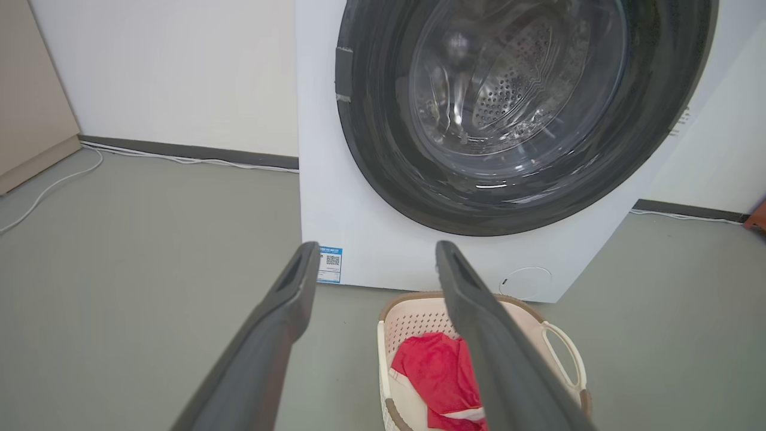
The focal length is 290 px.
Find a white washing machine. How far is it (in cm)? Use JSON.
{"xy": [495, 111], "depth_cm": 46.3}
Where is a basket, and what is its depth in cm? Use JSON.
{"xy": [413, 316], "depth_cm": 53.0}
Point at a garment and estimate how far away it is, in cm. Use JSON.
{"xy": [432, 358], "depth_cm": 53.6}
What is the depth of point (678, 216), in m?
1.079
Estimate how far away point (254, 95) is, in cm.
86.7
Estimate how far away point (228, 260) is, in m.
0.697
